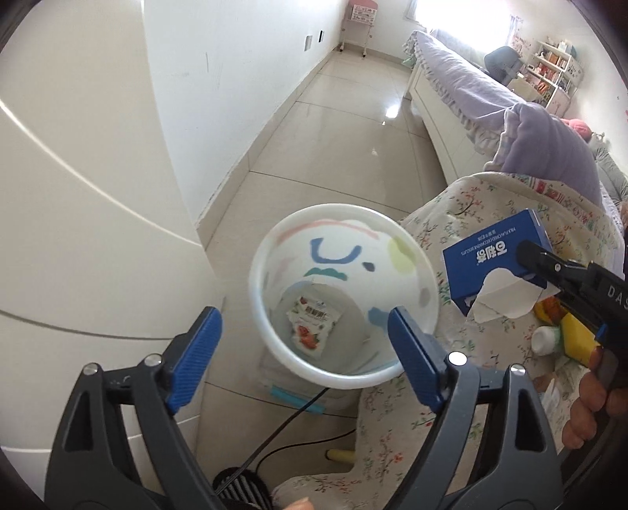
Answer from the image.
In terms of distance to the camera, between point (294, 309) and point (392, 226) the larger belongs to point (294, 309).
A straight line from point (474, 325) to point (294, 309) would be twenty-six centimetres long.
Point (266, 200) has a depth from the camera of sixty-seven centimetres.
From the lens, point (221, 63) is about thirty-five centimetres away.
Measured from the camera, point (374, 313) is thirty-four centimetres away.
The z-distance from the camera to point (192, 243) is twenty-nine centimetres.
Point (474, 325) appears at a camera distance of nineteen centimetres.
